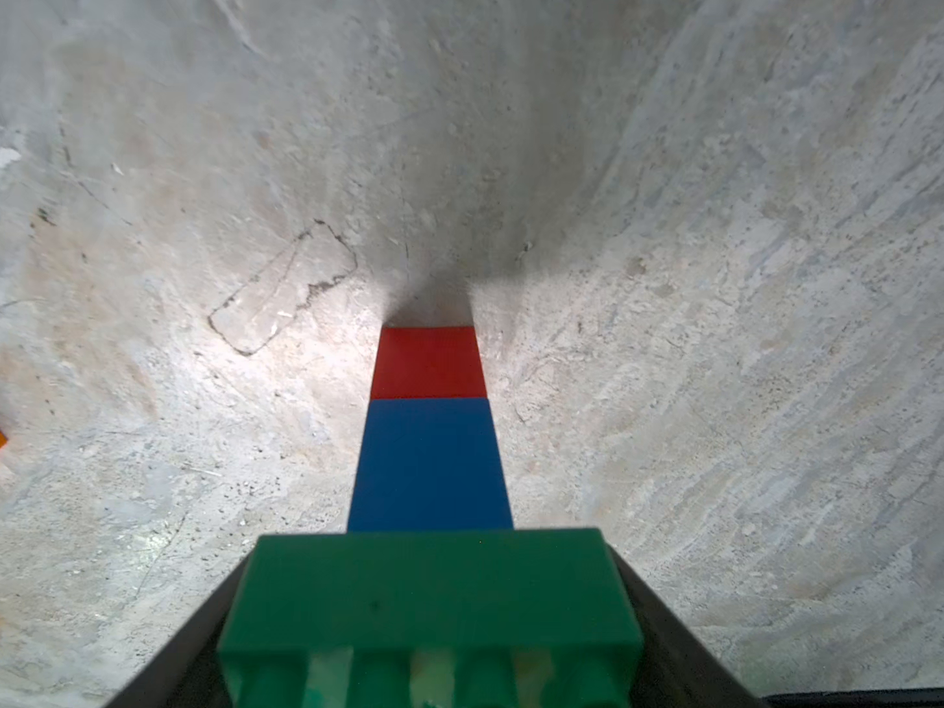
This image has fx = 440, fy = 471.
end effector tip to the green top brick @ <429, 596> distance:
3 cm
